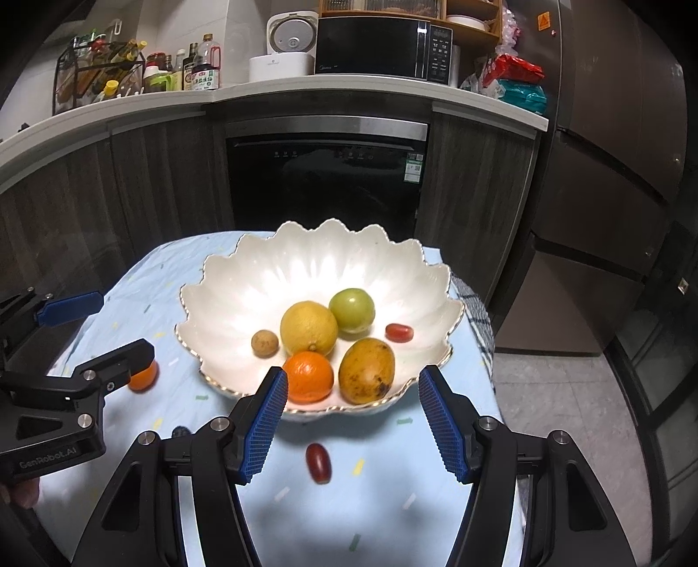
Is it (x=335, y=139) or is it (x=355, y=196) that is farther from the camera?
(x=355, y=196)

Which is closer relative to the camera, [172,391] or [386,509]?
[386,509]

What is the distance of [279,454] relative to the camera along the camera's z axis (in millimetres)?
187

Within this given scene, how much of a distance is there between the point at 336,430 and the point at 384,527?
93 mm

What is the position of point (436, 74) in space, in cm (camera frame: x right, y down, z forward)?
(26.9, -72.6, 60.9)

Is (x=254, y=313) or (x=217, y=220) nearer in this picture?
(x=254, y=313)

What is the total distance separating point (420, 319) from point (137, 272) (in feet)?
1.52

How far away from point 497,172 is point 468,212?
157 millimetres

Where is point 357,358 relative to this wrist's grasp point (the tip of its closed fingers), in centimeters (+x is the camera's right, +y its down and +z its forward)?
(0.3, 1.1, 8.1)

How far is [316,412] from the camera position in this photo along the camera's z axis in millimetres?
161

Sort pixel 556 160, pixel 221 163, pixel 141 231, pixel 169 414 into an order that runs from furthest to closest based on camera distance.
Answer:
pixel 221 163, pixel 556 160, pixel 141 231, pixel 169 414

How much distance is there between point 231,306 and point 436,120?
660mm

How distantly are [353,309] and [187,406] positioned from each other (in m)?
0.19

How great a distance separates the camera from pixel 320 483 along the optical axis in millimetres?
167

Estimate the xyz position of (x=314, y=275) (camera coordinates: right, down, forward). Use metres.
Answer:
(-0.053, -0.032, 0.363)

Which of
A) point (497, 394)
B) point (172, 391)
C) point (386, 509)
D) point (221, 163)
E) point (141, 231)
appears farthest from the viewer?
point (497, 394)

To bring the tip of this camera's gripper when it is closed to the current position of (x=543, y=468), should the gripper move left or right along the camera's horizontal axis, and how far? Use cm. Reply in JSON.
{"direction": "right", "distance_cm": 5.8}

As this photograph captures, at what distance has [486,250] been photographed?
785 millimetres

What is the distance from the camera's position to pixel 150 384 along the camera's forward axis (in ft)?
0.71

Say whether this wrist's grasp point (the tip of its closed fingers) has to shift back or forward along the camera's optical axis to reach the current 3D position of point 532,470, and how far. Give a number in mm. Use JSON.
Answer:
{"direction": "back", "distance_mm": 70}

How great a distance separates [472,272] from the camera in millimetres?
843

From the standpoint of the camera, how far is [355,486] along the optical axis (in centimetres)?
16.9

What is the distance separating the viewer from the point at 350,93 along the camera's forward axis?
551 millimetres

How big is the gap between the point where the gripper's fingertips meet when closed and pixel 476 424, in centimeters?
6.8

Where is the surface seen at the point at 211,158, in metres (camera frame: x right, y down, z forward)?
(-0.440, -0.437, 0.665)

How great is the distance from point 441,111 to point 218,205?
2.410 ft

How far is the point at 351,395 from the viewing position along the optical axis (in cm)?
19.7
